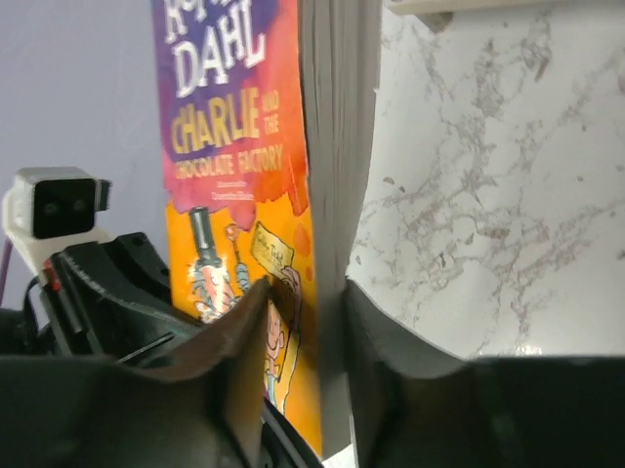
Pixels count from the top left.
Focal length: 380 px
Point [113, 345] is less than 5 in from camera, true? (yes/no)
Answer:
No.
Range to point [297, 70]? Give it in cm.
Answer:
11.8 cm.
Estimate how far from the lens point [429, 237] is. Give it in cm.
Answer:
35.7 cm.
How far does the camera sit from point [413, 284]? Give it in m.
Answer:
0.363 m.
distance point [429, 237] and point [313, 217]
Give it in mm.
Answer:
259 mm.
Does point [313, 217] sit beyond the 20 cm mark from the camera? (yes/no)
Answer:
No.
